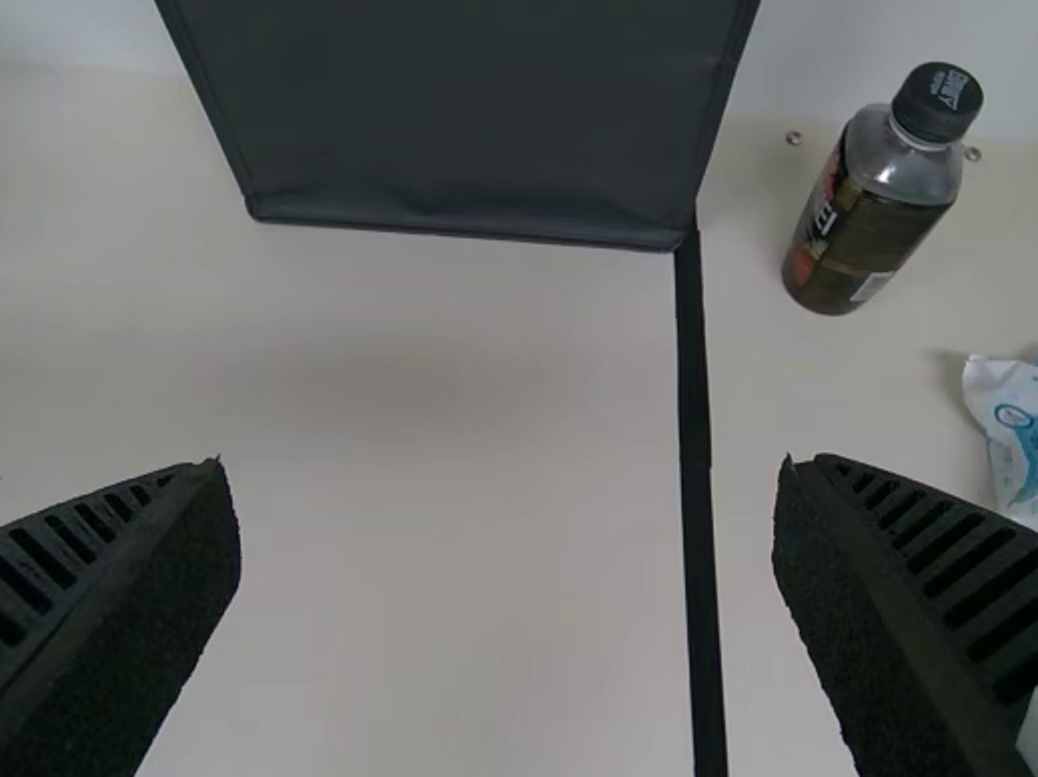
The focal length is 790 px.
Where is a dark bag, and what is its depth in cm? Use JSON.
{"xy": [532, 95], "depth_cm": 42.9}
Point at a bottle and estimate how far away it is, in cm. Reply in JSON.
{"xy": [892, 175], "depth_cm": 41.5}
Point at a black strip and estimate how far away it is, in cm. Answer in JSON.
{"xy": [692, 351], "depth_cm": 50.7}
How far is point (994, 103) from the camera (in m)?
0.584
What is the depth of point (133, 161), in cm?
54.0
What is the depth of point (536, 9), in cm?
38.3
